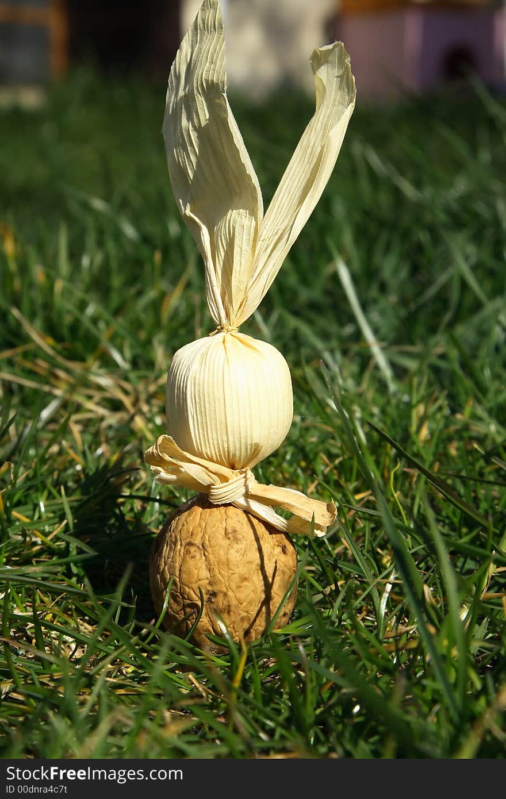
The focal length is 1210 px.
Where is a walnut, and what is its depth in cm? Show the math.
Pixel: (221, 572)
Edge pixels: (156, 540), (292, 606)
Span in pixels = √((292 − 156)² + (606 − 540)²) = 151 px
True span ≈ 3.5 cm
Depth = focal length × true span / span in pixels = 1210 × 3.5 / 151 = 28.0 cm
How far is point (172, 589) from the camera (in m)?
0.279
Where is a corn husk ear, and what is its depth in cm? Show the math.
Pixel: (303, 168)
Edge pixels: (241, 319), (347, 53)
Span in pixels = √((347 − 241)² + (319 − 53)²) = 286 px
True span ≈ 6.8 cm
Depth = focal length × true span / span in pixels = 1210 × 6.8 / 286 = 28.8 cm
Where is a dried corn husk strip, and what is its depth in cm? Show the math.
Pixel: (238, 490)
Edge pixels: (145, 453), (331, 523)
Span in pixels = √((331 − 145)² + (523 − 453)²) = 199 px
True span ≈ 4.6 cm
Depth = focal length × true span / span in pixels = 1210 × 4.6 / 199 = 28.0 cm
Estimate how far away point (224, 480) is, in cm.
28.1
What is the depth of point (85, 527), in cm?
32.2
